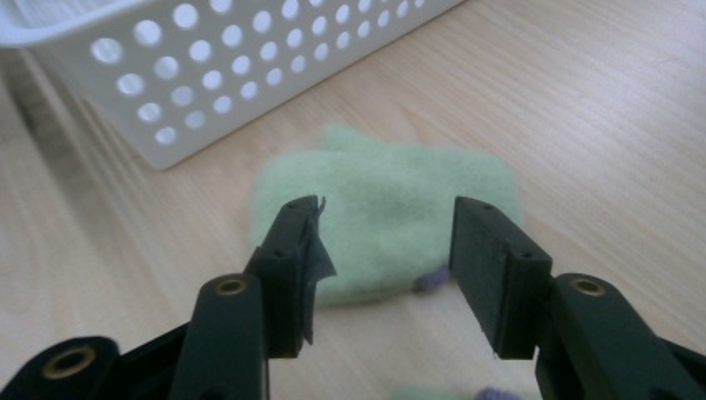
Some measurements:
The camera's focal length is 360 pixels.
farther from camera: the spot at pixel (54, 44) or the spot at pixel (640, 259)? spot at pixel (640, 259)
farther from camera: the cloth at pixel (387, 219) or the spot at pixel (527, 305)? cloth at pixel (387, 219)
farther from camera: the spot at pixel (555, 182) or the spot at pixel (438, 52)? spot at pixel (438, 52)
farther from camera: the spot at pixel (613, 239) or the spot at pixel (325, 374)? spot at pixel (613, 239)
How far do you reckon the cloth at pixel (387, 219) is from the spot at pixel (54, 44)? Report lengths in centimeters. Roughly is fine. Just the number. 12
